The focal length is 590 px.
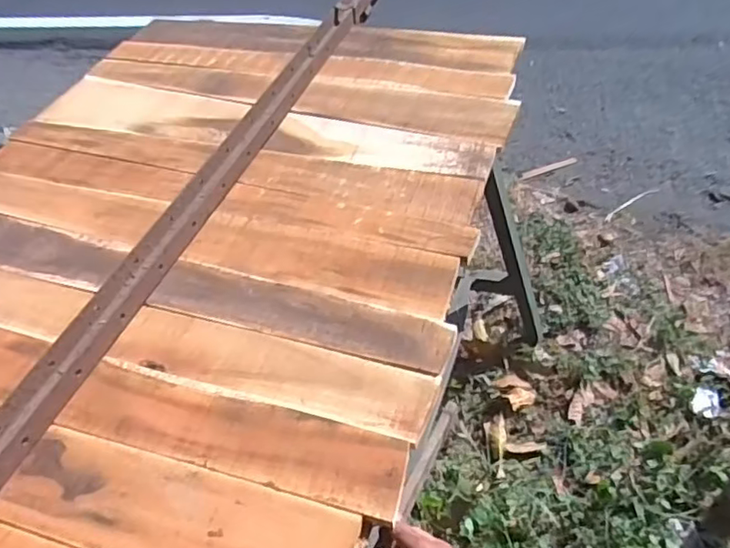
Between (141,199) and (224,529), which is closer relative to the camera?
(224,529)

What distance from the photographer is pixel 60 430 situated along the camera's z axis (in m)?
0.737

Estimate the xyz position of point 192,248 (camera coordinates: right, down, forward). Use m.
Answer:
(-0.283, -0.042, 0.955)

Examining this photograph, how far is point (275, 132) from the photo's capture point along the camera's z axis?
118.5 cm

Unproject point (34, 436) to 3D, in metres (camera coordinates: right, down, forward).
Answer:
(-0.414, 0.203, 0.727)

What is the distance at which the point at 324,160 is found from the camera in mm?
1110

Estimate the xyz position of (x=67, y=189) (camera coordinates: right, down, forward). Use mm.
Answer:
(-576, -163, 1124)

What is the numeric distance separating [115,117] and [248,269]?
0.635 meters

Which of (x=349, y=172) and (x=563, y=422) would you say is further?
(x=563, y=422)

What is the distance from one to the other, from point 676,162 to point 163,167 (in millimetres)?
2165

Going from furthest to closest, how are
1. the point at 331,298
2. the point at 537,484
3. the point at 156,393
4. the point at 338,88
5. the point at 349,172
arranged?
1. the point at 537,484
2. the point at 338,88
3. the point at 349,172
4. the point at 331,298
5. the point at 156,393

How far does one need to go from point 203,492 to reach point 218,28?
4.338 feet

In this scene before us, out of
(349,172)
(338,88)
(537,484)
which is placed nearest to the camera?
(349,172)

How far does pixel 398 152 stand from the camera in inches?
43.40

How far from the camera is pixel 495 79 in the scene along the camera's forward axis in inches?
48.70

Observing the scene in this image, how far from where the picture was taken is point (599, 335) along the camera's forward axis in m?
1.760

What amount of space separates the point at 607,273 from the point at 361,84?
3.770ft

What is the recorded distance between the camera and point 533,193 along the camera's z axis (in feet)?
7.636

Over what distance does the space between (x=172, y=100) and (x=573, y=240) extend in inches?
56.42

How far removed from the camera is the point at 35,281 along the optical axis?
96.1 cm

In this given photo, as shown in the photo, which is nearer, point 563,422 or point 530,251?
point 563,422

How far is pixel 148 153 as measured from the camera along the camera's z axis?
3.896ft

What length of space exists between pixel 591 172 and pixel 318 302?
196.1 cm
